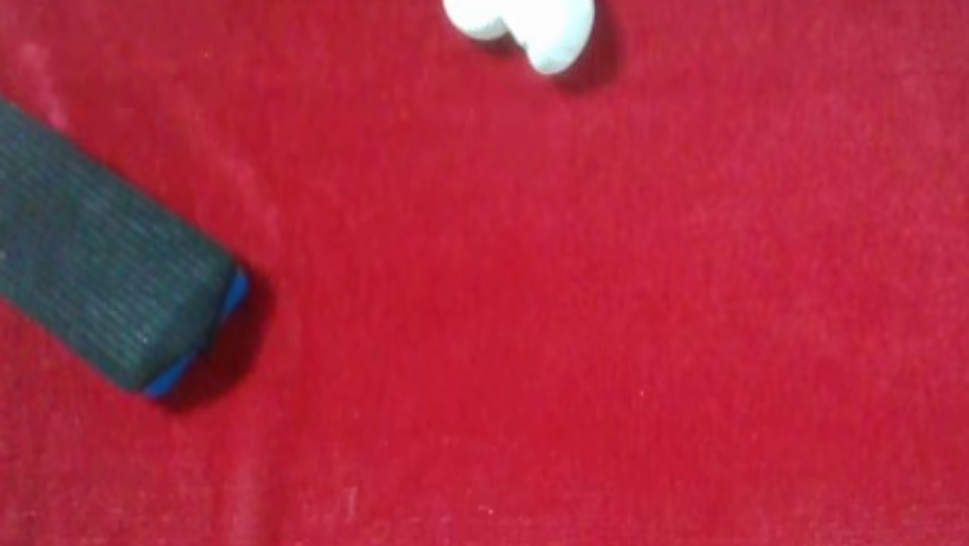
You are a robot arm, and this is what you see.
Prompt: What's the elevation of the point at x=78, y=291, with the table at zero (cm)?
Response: It's 2.9 centimetres up.

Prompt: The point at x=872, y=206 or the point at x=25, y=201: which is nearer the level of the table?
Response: The point at x=872, y=206 is lower.

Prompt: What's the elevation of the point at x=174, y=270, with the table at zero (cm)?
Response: It's 2.8 centimetres up.

